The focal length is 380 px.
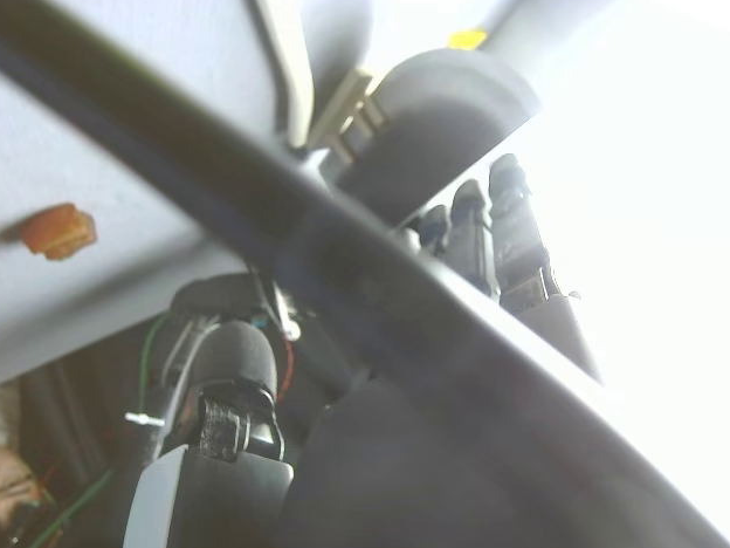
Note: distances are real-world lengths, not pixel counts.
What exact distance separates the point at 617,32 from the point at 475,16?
0.149m

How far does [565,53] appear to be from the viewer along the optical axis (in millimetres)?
420

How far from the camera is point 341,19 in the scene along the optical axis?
0.288 metres

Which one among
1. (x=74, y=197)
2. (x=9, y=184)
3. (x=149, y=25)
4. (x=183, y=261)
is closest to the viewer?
(x=149, y=25)

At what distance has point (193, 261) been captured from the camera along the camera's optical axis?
589 mm

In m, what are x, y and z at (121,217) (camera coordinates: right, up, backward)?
(-0.227, 0.053, -0.365)

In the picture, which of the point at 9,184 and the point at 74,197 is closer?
the point at 9,184

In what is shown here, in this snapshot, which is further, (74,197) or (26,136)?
(74,197)

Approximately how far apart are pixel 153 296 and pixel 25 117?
0.458 m

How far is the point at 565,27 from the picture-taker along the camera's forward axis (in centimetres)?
39.8

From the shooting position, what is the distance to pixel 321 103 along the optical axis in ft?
1.260

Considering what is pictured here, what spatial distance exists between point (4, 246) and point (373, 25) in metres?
0.341

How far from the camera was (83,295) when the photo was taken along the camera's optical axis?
18.51 inches

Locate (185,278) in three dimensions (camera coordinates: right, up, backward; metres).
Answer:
(-0.291, -0.007, -0.633)

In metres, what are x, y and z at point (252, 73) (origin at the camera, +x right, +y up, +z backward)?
(-0.083, 0.149, -0.290)

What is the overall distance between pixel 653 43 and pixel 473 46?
0.183m

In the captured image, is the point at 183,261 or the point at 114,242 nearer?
the point at 114,242

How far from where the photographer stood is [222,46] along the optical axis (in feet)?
0.827

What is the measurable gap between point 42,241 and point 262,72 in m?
0.206

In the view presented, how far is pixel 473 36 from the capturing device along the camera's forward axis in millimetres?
416

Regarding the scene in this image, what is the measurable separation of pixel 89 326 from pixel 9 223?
13.75 inches

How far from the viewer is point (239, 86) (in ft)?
0.967

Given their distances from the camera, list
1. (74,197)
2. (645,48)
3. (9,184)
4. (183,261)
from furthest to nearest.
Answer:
(183,261), (645,48), (74,197), (9,184)
